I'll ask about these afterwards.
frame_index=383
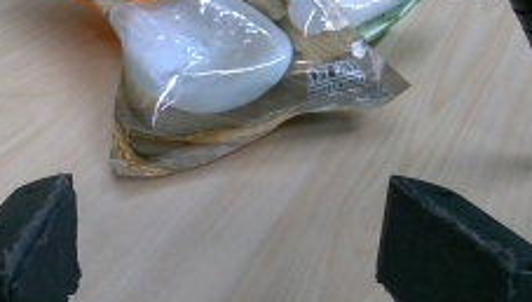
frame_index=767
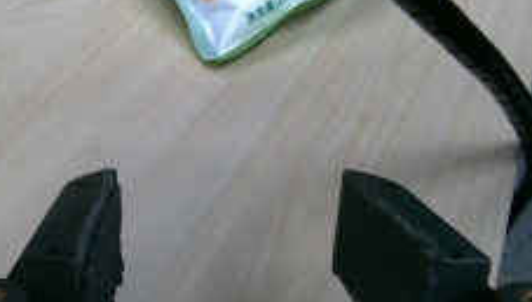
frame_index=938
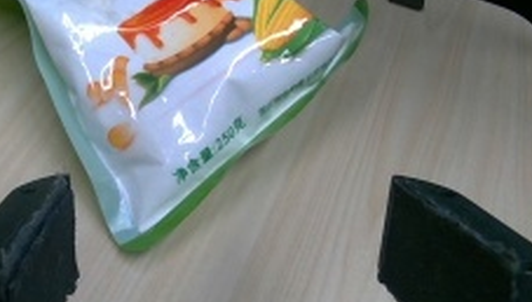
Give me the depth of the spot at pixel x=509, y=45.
About 12.4 inches

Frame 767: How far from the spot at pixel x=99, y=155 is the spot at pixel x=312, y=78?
About 4.5 inches

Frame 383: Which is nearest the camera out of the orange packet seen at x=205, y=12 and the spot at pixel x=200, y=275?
The spot at pixel x=200, y=275

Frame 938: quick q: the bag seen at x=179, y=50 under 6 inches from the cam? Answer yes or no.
No

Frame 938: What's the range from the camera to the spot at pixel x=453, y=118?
About 10.4 inches

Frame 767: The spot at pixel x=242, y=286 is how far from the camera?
About 6.8 inches

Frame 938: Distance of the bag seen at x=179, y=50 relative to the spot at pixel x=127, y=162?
About 1.8 inches

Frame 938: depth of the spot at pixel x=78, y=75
About 7.2 inches

